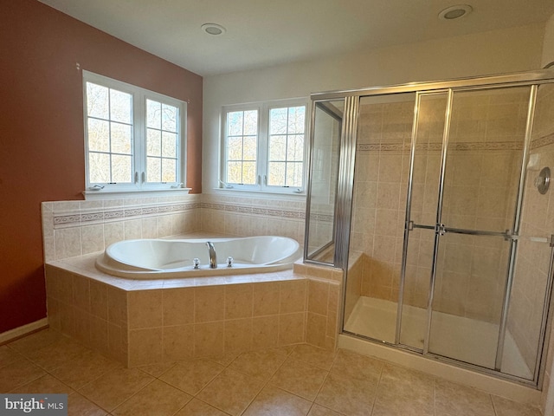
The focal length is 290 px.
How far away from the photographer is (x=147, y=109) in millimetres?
2873

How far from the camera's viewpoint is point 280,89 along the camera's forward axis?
300 centimetres

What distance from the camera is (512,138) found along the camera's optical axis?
2.02 metres

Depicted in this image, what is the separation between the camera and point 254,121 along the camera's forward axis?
3.25 m

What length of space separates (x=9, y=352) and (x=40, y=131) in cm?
152

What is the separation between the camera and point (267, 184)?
3.21 meters

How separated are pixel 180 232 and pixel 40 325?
147cm

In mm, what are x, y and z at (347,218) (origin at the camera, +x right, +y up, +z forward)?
(495, -76, 2027)

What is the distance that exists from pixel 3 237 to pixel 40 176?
0.48m

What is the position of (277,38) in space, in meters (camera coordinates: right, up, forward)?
(0.00, 1.41, 2.40)

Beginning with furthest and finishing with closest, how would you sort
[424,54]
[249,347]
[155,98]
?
[155,98] → [424,54] → [249,347]

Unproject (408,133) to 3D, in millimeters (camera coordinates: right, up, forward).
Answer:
(1154, 651, 2541)

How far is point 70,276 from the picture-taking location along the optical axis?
6.73 feet

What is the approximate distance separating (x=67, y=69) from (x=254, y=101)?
1659 millimetres

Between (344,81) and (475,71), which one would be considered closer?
(475,71)

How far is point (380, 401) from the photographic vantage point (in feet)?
5.25

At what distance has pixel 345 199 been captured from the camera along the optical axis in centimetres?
201

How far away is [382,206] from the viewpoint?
2.67 meters

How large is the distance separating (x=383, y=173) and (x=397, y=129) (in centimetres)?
40

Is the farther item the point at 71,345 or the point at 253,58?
the point at 253,58

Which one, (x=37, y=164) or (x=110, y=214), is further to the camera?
(x=110, y=214)

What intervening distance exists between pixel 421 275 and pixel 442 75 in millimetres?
1658

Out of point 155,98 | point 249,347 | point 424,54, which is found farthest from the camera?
point 155,98
